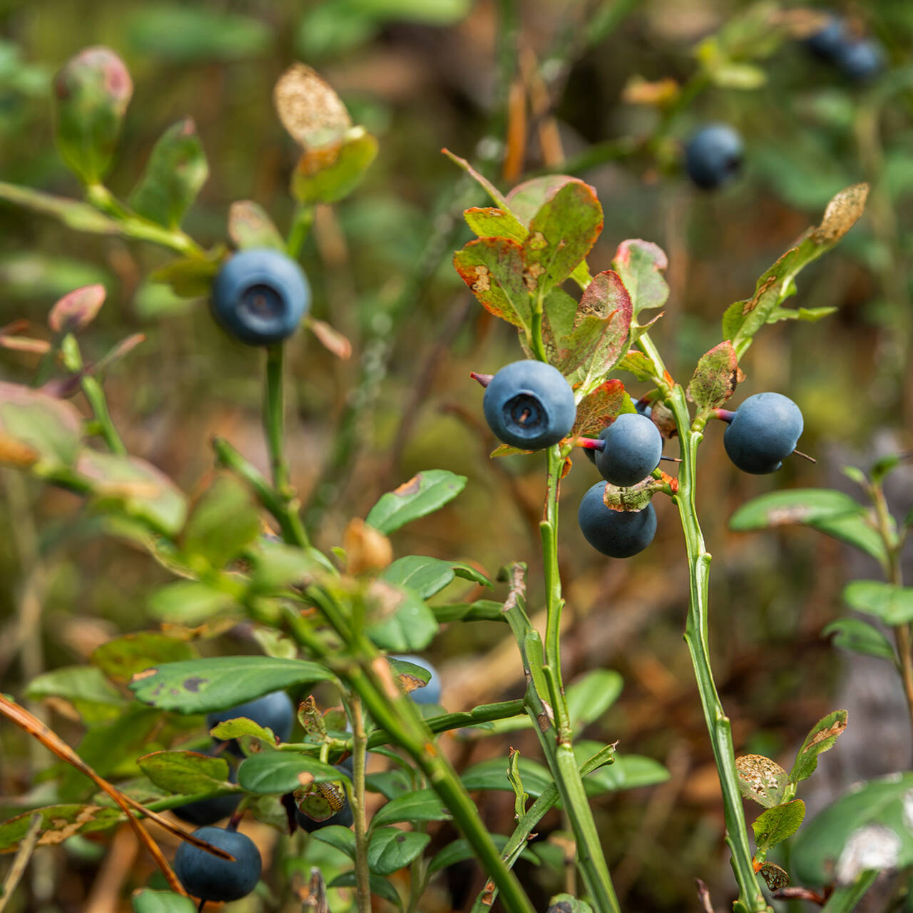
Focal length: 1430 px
1. What size is the green leaf @ (221, 682) along its longest edge? Roughly is fine.
16 mm.
2. Give an estimate of the distance between the green leaf @ (221, 682) and the blueberry @ (260, 296). Roughly is fine.
39 mm.
3. The blueberry @ (260, 296) — depth? Roughly is fine.
136 mm.
